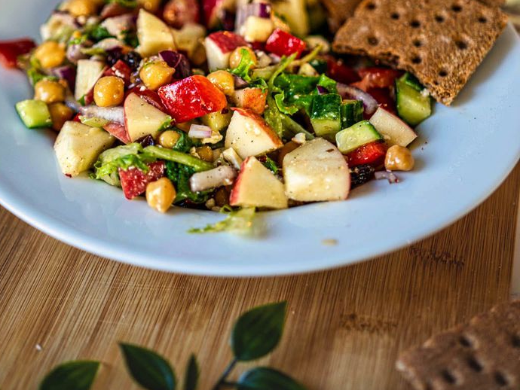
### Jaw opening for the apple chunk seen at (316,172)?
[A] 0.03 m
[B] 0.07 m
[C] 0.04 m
[A] 0.03 m

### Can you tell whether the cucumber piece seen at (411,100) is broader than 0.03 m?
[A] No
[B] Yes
[A] No

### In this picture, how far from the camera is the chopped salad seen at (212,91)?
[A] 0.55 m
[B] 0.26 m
[A] 0.55 m

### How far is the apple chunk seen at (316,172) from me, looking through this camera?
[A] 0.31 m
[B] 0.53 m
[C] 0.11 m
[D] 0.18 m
[B] 0.53 m

